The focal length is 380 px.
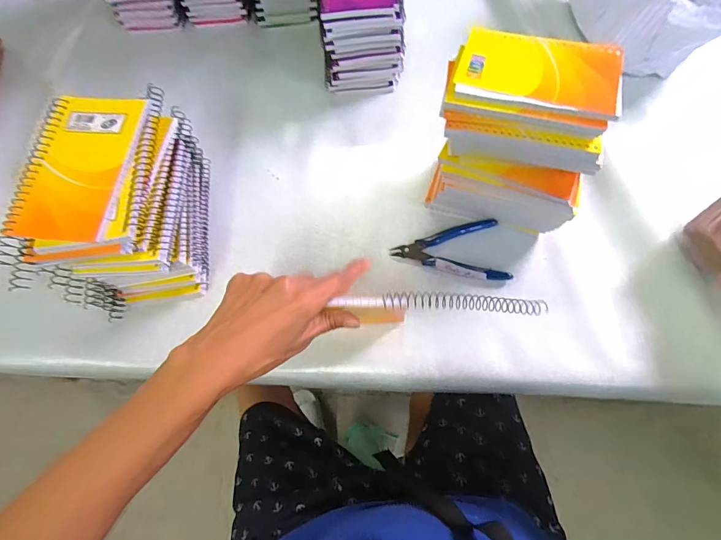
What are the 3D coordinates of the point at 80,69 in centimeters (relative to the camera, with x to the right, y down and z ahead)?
(-41.2, -29.6, 55.3)

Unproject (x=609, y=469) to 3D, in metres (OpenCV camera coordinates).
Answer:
(0.717, 0.576, 1.079)

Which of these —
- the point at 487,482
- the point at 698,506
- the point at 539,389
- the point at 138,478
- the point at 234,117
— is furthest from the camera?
the point at 698,506

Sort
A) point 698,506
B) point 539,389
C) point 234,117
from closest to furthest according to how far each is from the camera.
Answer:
1. point 539,389
2. point 234,117
3. point 698,506

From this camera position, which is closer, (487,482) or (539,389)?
(539,389)

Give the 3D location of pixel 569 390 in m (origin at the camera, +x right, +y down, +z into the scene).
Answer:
(0.196, 0.113, 0.351)

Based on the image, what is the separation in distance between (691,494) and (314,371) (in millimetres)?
1281

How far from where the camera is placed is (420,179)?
0.45 meters

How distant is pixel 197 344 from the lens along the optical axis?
0.885 feet

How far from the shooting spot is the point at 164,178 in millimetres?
342

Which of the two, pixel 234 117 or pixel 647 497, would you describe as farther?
pixel 647 497

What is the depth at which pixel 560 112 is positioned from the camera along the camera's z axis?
0.30m

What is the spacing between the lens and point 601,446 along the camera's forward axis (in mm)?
1096

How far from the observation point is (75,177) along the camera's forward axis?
301mm

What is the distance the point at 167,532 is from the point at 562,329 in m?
1.20

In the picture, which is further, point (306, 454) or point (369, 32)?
point (306, 454)

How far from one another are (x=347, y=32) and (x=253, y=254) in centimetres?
28.4

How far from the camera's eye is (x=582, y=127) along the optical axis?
30.2 cm

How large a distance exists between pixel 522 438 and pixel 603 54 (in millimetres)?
444

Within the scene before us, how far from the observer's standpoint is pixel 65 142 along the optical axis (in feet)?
1.02

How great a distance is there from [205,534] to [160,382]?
112.3 centimetres

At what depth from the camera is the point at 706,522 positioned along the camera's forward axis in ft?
3.31

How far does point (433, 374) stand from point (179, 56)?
0.57 meters
